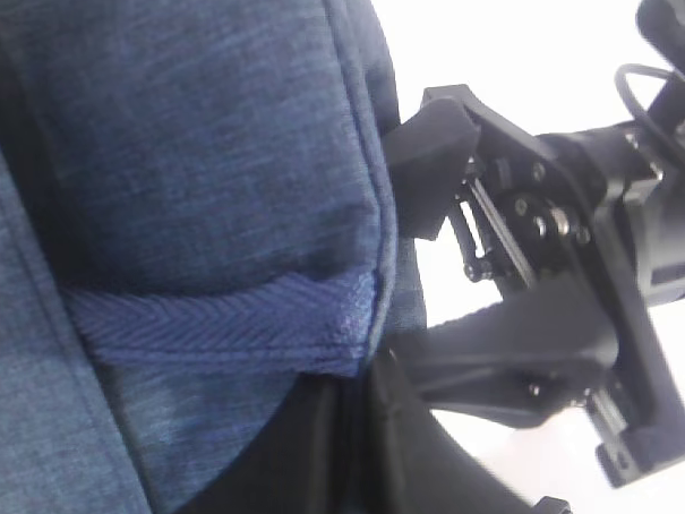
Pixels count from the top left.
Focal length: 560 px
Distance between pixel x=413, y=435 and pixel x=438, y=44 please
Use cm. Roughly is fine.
about 42 centimetres
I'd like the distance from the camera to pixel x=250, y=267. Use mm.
about 115 millimetres
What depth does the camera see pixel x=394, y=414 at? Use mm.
about 89 millimetres
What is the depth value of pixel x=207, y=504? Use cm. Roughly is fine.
about 7 centimetres
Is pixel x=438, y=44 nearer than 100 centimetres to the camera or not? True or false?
true
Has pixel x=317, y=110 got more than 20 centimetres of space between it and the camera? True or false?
false
